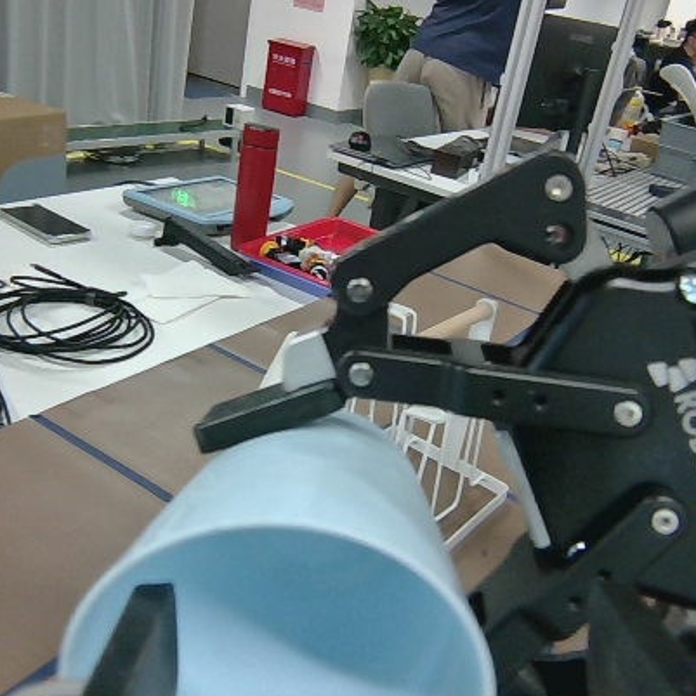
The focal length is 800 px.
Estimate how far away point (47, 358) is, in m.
0.99
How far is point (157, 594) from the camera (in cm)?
14.1
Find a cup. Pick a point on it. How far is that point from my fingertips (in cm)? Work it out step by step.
Where the fingertips would meet: pixel (393, 609), depth ≈ 16.0 cm
Cup: pixel (323, 620), depth ≈ 18.1 cm
Ahead = object depth − fingertip depth = 18.1 − 16.0 = 2.1 cm
Right of the fingertips ≈ -1.4 cm
Down from the fingertips ≈ 1.0 cm
Total distance = √(ahead² + right² + down²) = √(2.1² + (-1.4)² + 1.0²) = 2.7 cm
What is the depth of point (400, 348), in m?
0.19
